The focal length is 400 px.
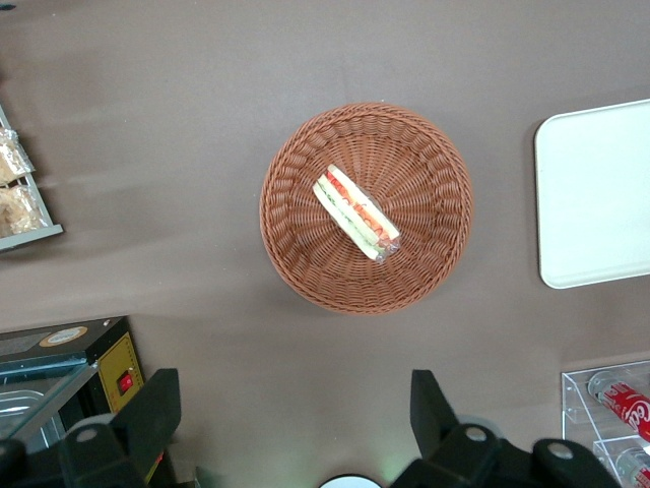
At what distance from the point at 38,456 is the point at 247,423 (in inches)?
24.67

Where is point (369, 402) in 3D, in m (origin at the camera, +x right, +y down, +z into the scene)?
(0.071, 0.261, 0.672)

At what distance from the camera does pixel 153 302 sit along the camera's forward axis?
0.624 m

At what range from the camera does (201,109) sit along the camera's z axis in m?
0.558

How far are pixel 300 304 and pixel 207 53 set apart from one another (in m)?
0.388

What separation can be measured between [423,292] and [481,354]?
0.605ft

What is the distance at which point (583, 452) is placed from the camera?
0.094 metres

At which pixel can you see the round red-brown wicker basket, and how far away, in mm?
(295, 264), 578 mm

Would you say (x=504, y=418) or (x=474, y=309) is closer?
(x=474, y=309)

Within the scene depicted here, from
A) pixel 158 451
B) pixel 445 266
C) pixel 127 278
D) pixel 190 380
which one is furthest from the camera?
pixel 190 380

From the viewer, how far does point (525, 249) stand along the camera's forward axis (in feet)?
2.017

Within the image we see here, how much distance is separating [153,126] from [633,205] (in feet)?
2.385

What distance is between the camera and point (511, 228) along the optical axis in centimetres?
60.7

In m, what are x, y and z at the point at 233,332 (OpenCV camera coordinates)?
(-0.154, 0.136, 0.638)

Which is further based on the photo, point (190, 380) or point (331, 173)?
point (190, 380)

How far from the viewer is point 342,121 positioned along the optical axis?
0.518 meters

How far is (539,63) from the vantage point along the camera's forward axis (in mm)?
551

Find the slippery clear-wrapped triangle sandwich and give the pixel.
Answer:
[355, 214]

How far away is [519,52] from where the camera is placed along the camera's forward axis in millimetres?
548
